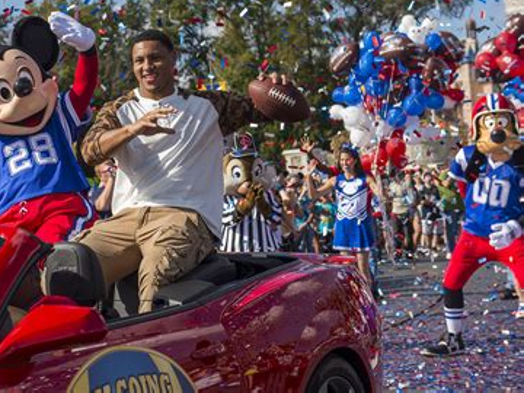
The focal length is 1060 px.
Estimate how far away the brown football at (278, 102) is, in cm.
537.1
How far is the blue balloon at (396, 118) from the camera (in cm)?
1550.8
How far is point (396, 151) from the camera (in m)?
15.51
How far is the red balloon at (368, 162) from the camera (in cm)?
1580.5
